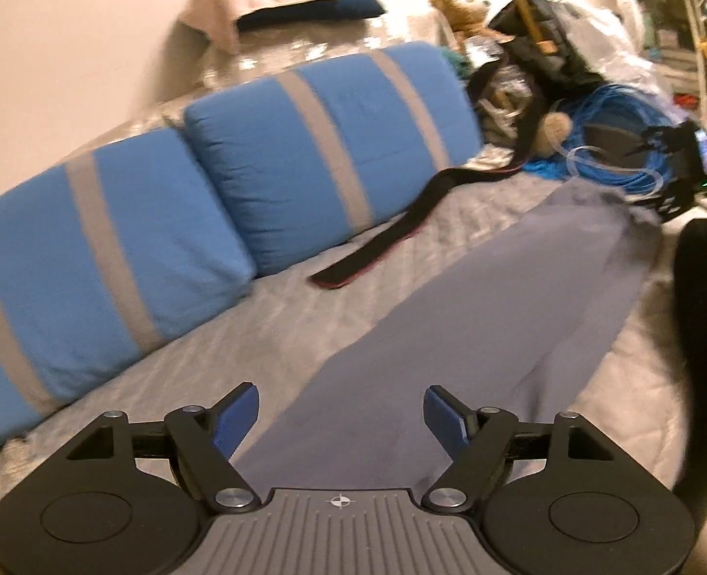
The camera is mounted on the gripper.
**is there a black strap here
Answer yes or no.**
Yes.

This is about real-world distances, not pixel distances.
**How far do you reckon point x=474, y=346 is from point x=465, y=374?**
The 3D distance between point x=474, y=346 and point x=465, y=374 comes to 3.8 cm.

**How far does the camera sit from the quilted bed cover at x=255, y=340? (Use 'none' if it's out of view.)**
From the lens, the quilted bed cover at x=255, y=340 is about 44.8 cm away.

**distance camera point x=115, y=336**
The picture puts point x=115, y=336 at a depth of 42.5 cm.

